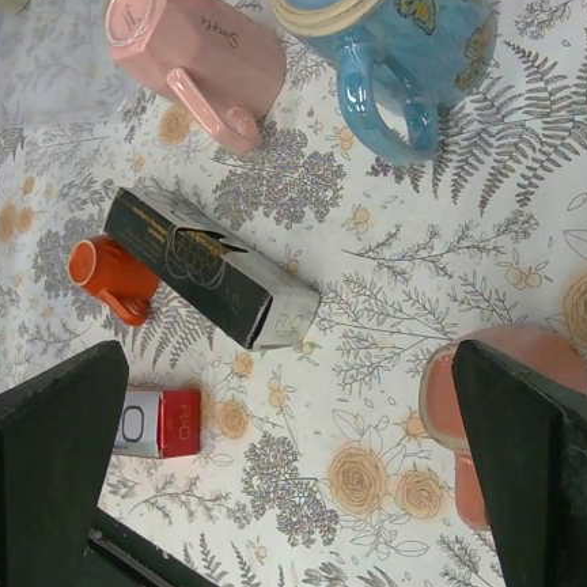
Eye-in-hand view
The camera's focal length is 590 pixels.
Could you tell me how far to the left or right the blue mug at 385,6 is from the fingers?
Right by 43 mm
Along the direction of approach, how far does the pink mug at 192,49 lie ahead of the tips?
Around 274 mm
Lateral offset, tool tip to the pink mug at 192,49?
Left by 64 mm
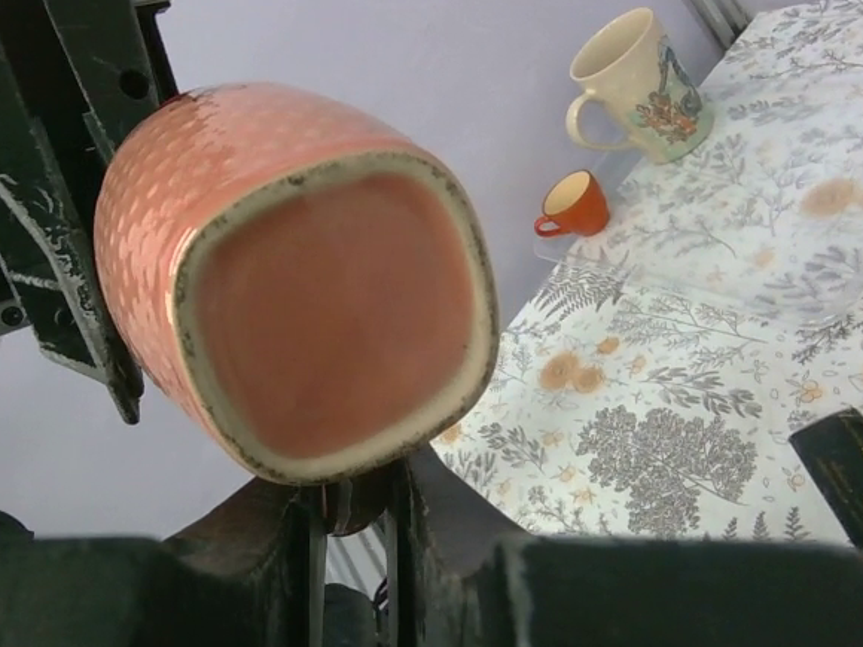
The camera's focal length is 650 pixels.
Could you tell me how far to the left or right the pink mug at 296,268 is from the fingers?
Left by 8 mm
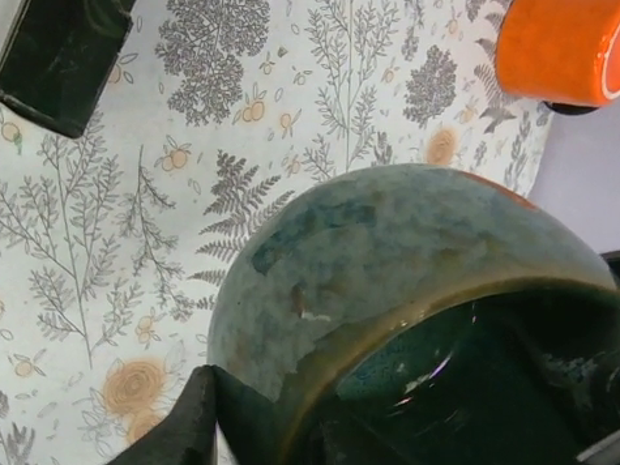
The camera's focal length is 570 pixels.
Could you tell me how far to the left or right the orange cup at 574,32 is from the fingers?
Right by 231 mm
